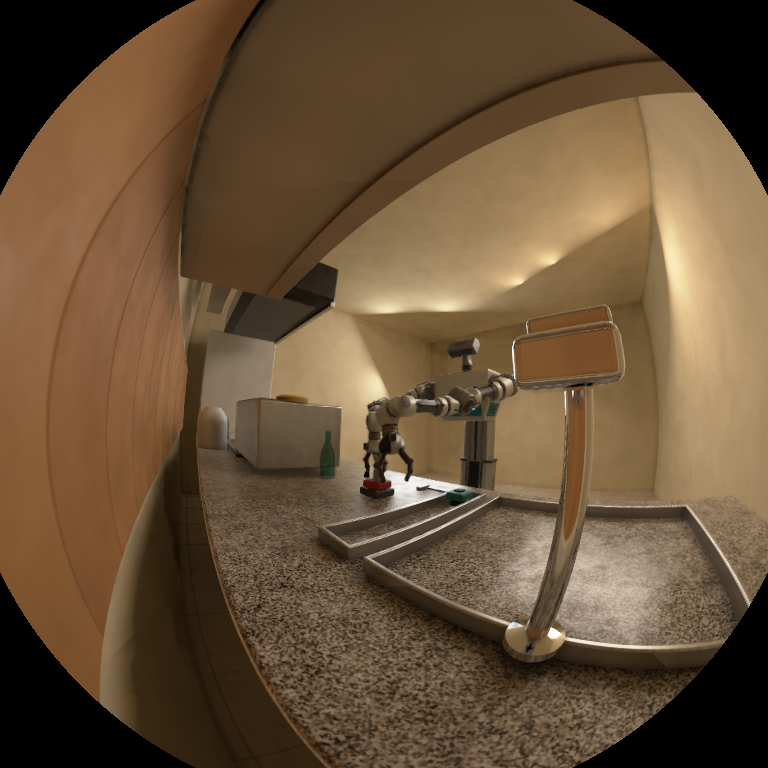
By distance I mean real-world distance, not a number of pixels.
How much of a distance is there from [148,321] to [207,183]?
311 millimetres

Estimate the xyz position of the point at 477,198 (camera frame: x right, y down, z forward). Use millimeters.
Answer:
(797, -1581, 1701)

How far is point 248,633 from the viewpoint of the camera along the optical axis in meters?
0.168

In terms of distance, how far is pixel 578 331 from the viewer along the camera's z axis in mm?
126

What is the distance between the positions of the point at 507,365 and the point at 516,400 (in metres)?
0.686

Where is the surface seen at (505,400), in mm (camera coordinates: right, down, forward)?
(2256, 306, 4423)

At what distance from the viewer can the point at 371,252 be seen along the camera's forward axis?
2.647 metres

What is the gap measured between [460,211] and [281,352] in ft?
9.790

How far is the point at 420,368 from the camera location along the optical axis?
5.650 meters

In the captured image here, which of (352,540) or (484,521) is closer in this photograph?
(352,540)

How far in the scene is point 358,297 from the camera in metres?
3.797

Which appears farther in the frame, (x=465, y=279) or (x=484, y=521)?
(x=465, y=279)

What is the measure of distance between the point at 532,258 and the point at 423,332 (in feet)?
9.962

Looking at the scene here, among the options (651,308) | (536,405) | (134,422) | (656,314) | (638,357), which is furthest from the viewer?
(536,405)

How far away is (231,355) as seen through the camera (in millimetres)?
2559

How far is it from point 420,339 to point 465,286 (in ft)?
8.241

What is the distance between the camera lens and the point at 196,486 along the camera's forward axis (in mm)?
2556

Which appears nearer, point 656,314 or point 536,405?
point 656,314

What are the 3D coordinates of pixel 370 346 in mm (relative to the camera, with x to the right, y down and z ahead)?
(-250, -695, 4742)

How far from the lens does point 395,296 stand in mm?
3729

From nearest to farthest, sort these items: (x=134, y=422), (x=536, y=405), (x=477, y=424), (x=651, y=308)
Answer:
(x=134, y=422), (x=477, y=424), (x=651, y=308), (x=536, y=405)

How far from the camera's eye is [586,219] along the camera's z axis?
1549 millimetres

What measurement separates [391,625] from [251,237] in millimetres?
819
